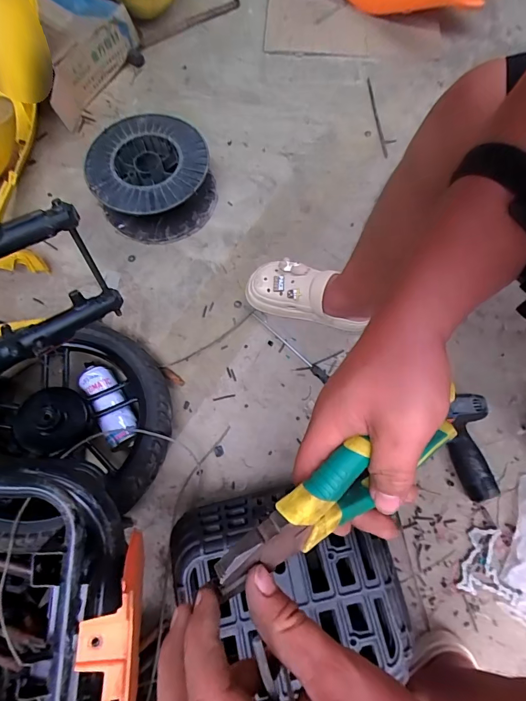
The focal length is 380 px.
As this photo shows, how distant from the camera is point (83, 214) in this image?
0.940 metres

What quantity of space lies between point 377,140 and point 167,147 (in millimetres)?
586

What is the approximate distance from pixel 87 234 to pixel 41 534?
2.150ft

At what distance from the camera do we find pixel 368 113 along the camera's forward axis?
111.9 centimetres

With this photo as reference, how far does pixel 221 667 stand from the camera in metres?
0.162

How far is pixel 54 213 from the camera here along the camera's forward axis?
478 mm

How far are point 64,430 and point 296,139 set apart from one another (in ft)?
2.994

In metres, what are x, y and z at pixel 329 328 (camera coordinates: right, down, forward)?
(0.145, -0.049, 0.831)

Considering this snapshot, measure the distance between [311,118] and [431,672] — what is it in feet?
4.111

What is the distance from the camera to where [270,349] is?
81.3 cm

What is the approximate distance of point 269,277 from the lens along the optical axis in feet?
2.591

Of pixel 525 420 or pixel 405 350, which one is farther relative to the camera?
pixel 525 420

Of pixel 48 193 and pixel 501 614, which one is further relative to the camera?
pixel 48 193

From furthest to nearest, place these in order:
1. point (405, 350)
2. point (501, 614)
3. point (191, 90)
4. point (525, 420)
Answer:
point (191, 90), point (525, 420), point (501, 614), point (405, 350)

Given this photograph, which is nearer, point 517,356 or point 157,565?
point 157,565

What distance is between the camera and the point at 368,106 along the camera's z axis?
113.4cm

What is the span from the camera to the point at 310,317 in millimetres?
825

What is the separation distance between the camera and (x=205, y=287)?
86.1 centimetres

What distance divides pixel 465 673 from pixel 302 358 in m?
0.549

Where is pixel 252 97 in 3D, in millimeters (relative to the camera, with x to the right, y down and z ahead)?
(-30, -717, 1075)

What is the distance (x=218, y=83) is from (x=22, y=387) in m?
0.988

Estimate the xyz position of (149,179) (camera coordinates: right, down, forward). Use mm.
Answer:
(-251, -377, 836)

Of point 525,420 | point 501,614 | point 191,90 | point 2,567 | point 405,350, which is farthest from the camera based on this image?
point 191,90
